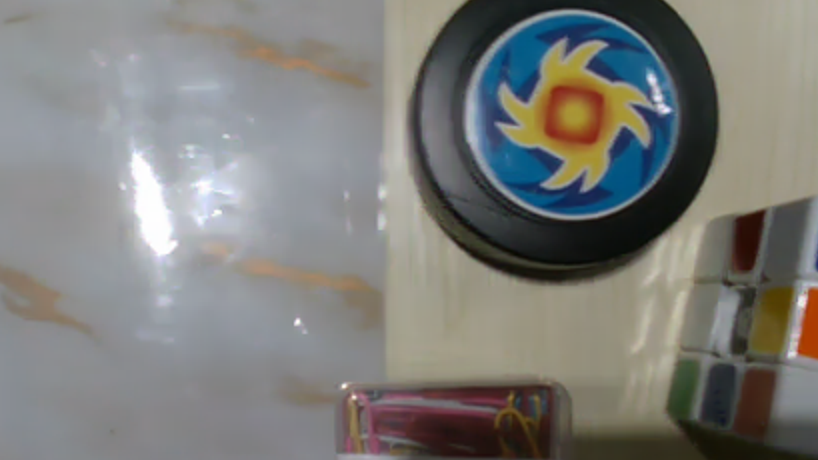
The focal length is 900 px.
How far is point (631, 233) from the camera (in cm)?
21.9
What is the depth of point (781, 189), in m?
0.247
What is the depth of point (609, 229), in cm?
21.8
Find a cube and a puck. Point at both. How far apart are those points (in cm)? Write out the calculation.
Cube: at (813, 325), depth ≈ 19.3 cm
Puck: at (565, 101), depth ≈ 21.7 cm
Difference across the image ≈ 7.0 cm
Depth difference = 21.7 - 19.3 = 2.4 cm
Straight-line distance = √(difference across the image² + depth difference²) = √(7.0² + 2.4²) = 7.4 cm
